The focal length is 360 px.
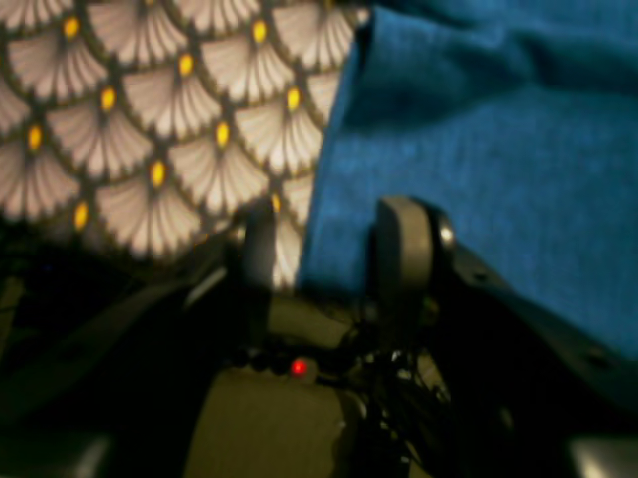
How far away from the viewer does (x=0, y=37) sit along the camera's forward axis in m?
0.12

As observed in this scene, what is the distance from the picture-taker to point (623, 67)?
13.3 cm

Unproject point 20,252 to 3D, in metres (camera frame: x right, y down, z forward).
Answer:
(-0.095, 0.004, 0.116)

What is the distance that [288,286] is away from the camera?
116 mm

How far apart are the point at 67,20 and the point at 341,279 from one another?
130 mm

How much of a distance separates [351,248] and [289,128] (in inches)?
1.88

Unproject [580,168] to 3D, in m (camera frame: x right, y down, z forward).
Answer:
(0.098, -0.026, 0.131)

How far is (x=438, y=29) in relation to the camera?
12.9cm

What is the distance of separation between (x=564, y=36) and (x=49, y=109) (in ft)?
0.61

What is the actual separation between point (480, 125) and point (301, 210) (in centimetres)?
7.3

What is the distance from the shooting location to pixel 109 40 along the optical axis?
0.13 m

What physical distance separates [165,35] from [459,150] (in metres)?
0.11

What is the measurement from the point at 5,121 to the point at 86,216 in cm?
4.2

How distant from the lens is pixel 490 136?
131 millimetres

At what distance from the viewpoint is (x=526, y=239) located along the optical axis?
126 millimetres

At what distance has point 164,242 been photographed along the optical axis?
118mm

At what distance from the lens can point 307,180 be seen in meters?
0.12

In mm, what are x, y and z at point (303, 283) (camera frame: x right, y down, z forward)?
(-5, 14, 115)
